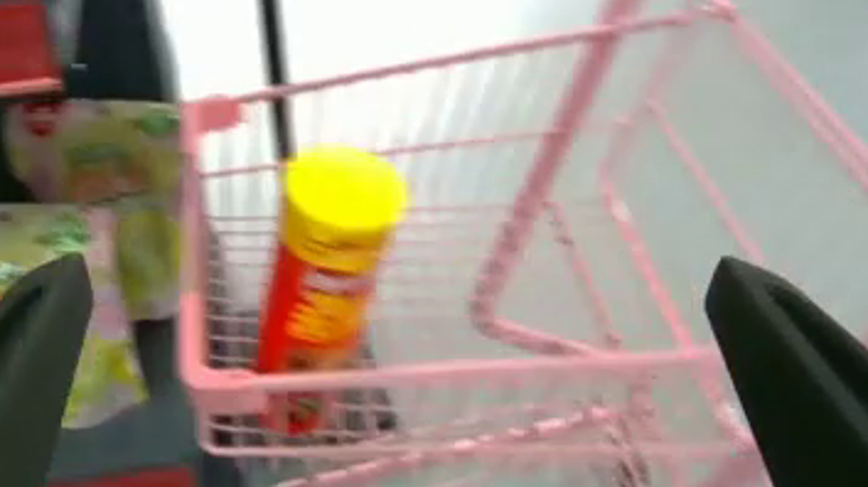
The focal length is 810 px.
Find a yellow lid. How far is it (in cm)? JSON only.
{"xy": [345, 185], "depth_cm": 44.1}
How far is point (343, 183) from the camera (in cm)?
44.2
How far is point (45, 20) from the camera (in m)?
0.371
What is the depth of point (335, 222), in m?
0.423
